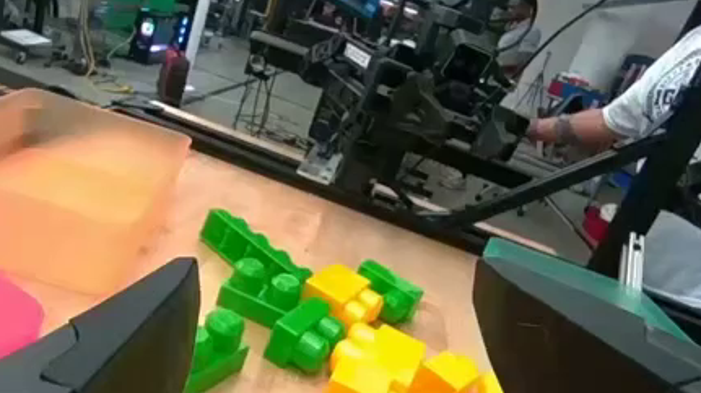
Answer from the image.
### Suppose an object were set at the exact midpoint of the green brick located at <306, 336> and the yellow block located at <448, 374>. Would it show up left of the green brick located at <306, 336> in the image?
no

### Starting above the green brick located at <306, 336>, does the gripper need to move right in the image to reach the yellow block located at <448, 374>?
yes

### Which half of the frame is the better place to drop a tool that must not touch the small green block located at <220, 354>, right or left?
right

